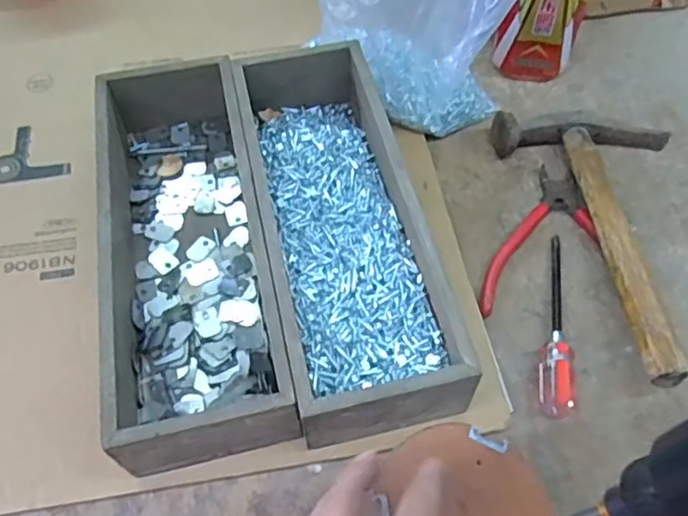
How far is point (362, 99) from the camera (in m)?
0.402
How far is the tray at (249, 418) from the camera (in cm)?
42.9
